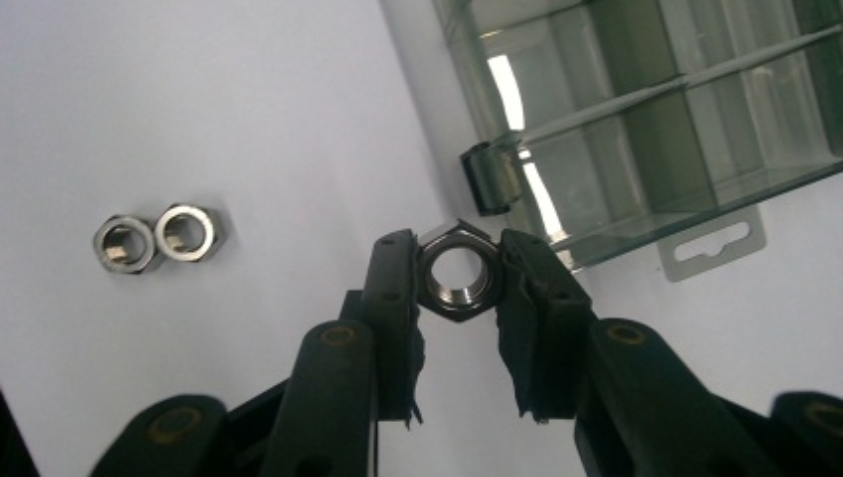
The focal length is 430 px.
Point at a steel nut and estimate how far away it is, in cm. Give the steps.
Position in the image: (187, 233)
Edge pixels: (156, 233), (221, 233)
Span in the image = 221 - 156 = 65 px
Real span ≈ 2.3 cm
Distance = focal length * real span / span in the image = 430 * 2.3 / 65 = 15.2 cm
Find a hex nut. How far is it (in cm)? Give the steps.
Position in the image: (124, 241)
Edge pixels: (127, 215), (127, 273)
Span in the image = 273 - 215 = 58 px
Real span ≈ 2.1 cm
Distance = focal length * real span / span in the image = 430 * 2.1 / 58 = 15.6 cm
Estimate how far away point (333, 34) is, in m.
0.17
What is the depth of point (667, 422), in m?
0.05
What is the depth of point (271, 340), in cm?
17.6
